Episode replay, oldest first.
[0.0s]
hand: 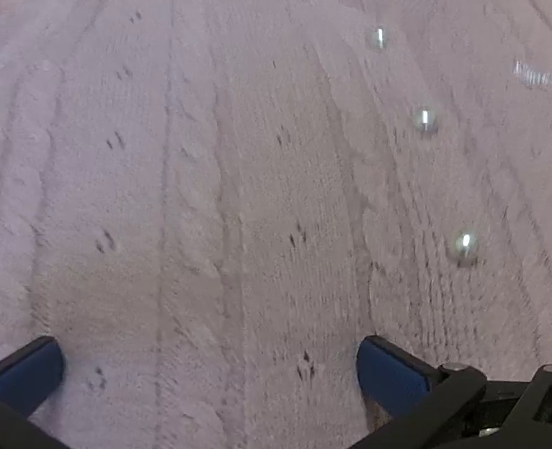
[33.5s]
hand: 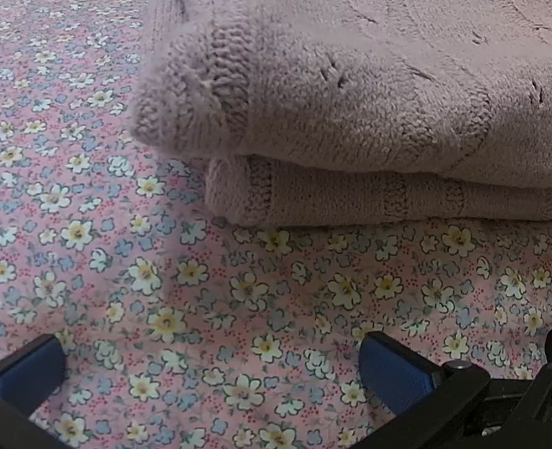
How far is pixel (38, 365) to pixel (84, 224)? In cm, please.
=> 7.1cm
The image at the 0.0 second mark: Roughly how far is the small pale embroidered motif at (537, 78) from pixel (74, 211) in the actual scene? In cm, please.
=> 31.1cm
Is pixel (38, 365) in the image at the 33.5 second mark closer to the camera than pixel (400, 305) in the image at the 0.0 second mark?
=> Yep
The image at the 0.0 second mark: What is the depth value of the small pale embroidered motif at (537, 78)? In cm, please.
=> 28.4cm
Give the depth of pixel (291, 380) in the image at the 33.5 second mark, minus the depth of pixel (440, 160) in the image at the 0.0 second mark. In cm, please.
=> -7.8cm
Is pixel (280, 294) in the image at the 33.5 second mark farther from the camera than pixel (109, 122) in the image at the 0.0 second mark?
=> Nope
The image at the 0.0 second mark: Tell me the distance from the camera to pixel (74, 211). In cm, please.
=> 19.1cm
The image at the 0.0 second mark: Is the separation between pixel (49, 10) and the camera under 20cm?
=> Nope
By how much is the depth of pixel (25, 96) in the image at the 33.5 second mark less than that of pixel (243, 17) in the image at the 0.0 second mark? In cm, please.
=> 7.6cm
